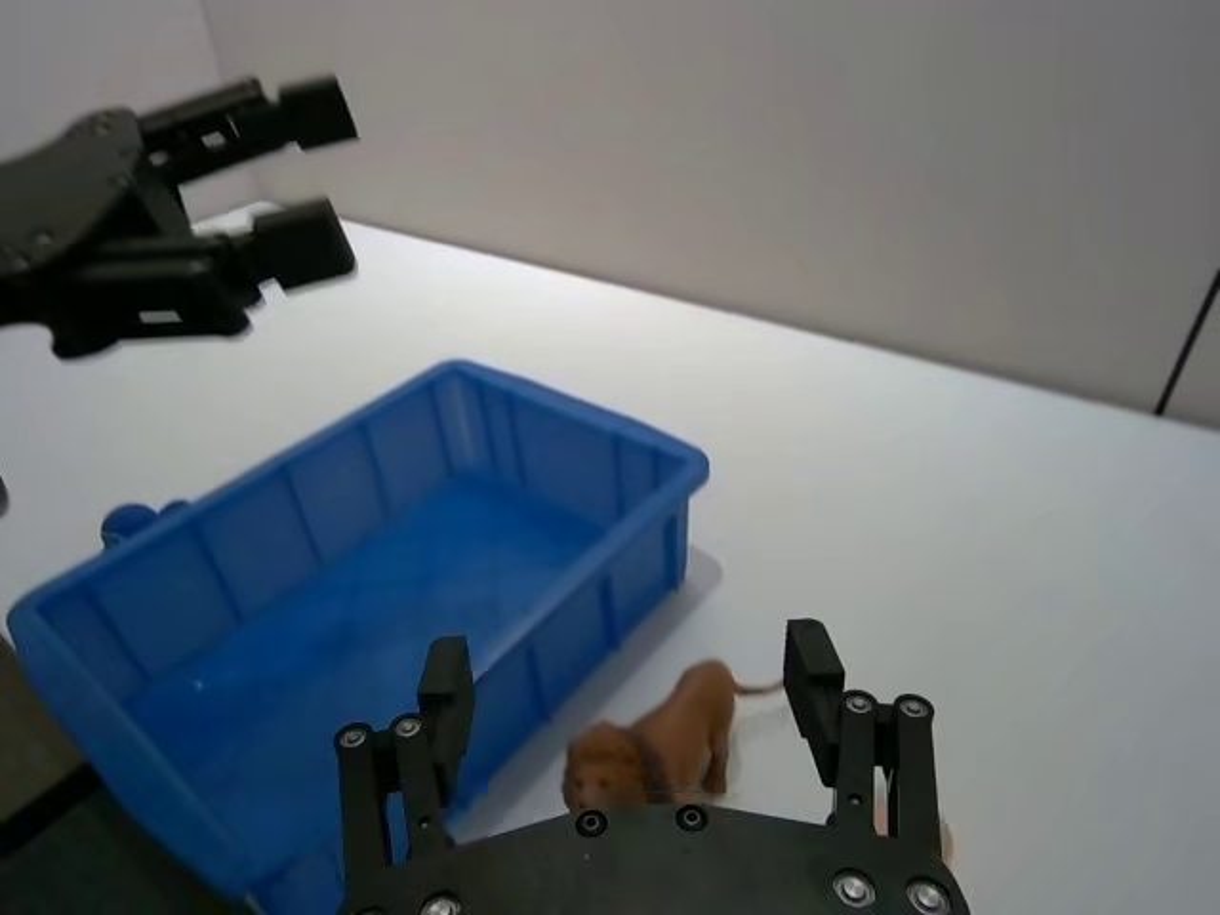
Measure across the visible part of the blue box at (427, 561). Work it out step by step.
Physical size ≈ 24.6 cm
Opposite edges: (119, 800), (618, 414)
Size in the image = √((618 - 119)² + (800 - 414)²) = 631 px
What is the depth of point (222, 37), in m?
0.828
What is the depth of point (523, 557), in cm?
39.6
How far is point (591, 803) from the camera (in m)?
0.219
